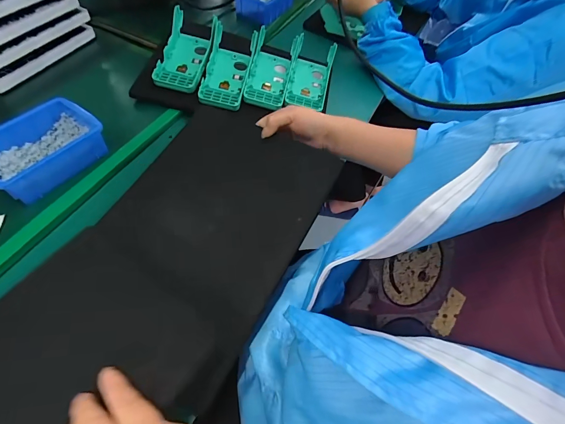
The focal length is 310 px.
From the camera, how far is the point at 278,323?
15.51 inches

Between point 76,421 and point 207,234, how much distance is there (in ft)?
0.67

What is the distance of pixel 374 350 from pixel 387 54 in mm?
638

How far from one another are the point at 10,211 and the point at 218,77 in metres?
0.38

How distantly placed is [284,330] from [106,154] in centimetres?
36.5

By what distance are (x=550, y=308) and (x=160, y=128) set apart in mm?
535

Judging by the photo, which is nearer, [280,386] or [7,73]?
[280,386]

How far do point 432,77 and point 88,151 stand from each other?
0.63 m

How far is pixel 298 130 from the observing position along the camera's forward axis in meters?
0.45

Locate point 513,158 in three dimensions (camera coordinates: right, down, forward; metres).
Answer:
(0.135, -0.031, 0.181)

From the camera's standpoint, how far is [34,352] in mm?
290

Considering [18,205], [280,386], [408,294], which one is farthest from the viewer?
[18,205]

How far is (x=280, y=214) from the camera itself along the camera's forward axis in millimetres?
401

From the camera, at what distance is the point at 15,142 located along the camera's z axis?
17.24 inches

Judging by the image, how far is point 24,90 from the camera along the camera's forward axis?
1.770 feet

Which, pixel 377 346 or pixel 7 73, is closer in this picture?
pixel 377 346

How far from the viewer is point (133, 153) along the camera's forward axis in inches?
19.56

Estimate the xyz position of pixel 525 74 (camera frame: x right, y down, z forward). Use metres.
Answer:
(0.450, -0.254, 0.576)

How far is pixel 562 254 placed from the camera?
16.3cm

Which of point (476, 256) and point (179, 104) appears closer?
point (476, 256)

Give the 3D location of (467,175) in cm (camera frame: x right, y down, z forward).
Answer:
(11.4, -2.2, 19.3)

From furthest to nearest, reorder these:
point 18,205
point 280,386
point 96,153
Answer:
1. point 96,153
2. point 18,205
3. point 280,386

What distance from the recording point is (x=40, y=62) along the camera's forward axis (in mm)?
562
